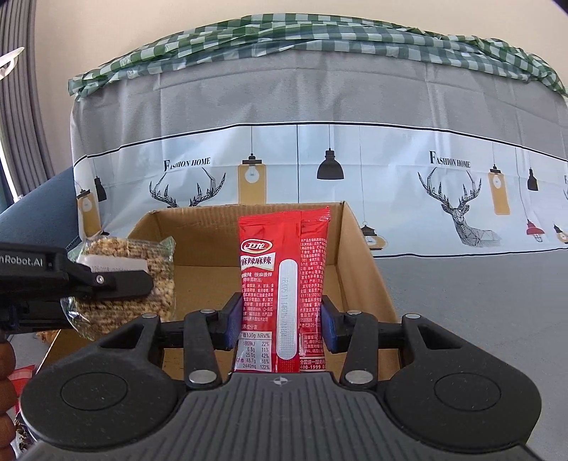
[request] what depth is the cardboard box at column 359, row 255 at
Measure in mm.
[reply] 274
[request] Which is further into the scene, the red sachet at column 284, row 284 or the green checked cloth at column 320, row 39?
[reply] green checked cloth
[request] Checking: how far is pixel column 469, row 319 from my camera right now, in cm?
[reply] 29.6
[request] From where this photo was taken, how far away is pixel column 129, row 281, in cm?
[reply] 13.9
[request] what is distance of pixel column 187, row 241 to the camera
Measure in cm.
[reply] 37.8
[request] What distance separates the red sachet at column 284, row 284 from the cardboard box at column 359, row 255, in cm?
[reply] 16.6
